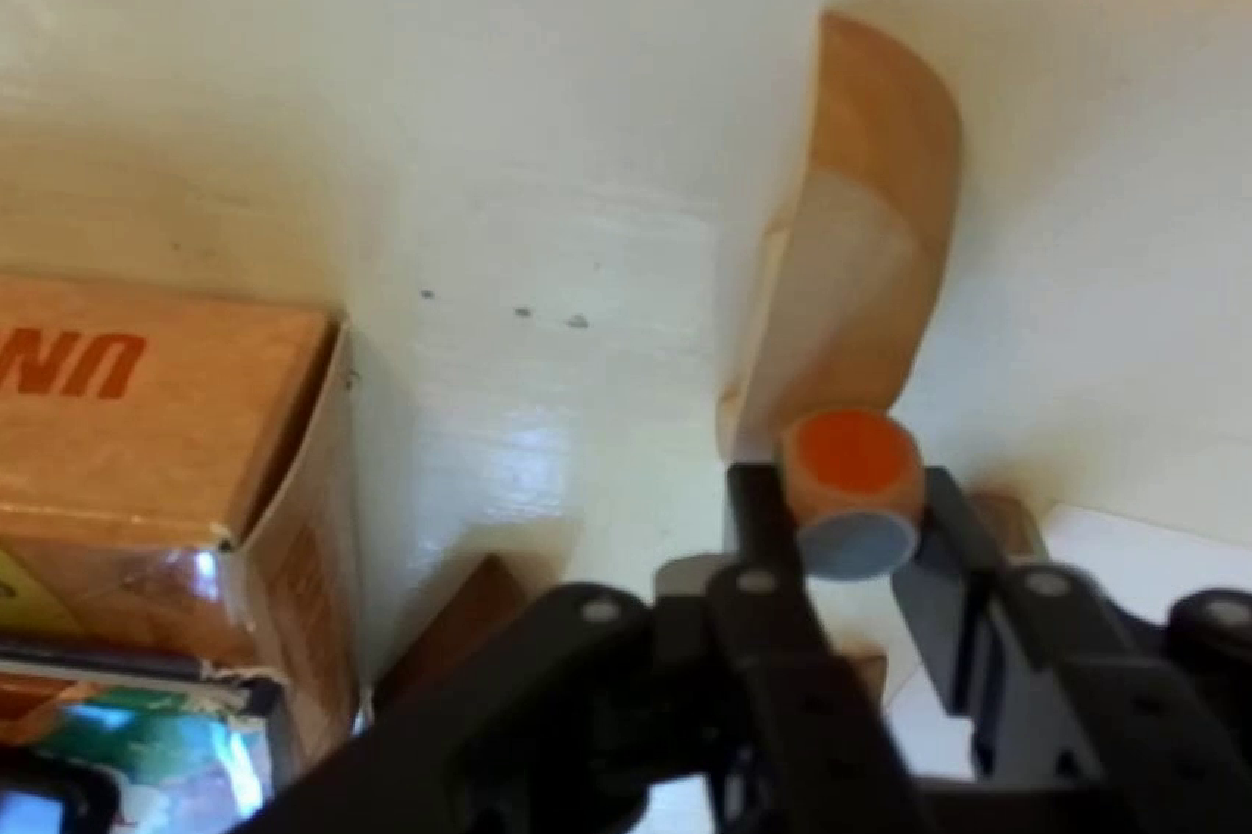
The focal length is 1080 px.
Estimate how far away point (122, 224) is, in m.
0.170
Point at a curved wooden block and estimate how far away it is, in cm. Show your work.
Pixel: (855, 249)
Opposite edges: (812, 411), (908, 48)
Size in pixels = √((908 - 812)² + (411 - 48)²) = 375 px
Physical size ≈ 5.2 cm
Depth = focal length · physical size / size in pixels = 1080 · 5.2 / 375 = 15.0 cm
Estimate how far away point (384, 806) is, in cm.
9.0
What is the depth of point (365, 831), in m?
0.087
